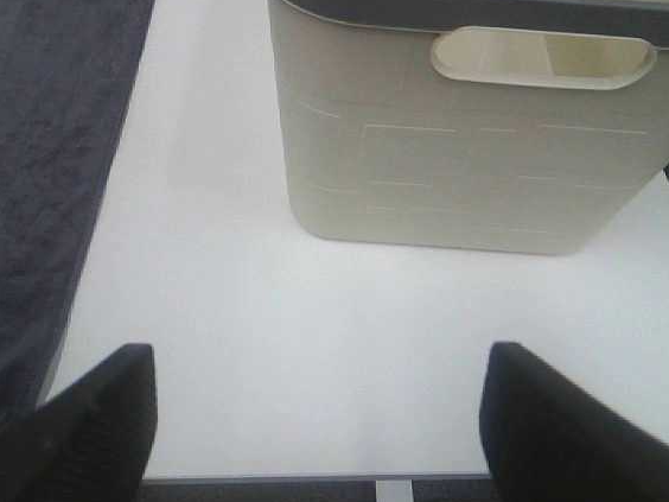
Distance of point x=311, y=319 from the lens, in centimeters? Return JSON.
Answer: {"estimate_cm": 38.3}
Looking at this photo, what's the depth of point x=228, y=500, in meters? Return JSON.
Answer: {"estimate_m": 0.325}
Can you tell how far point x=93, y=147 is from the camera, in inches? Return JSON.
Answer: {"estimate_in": 17.2}
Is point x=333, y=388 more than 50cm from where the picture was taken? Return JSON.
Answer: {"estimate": false}
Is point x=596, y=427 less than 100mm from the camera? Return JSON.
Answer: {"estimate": true}
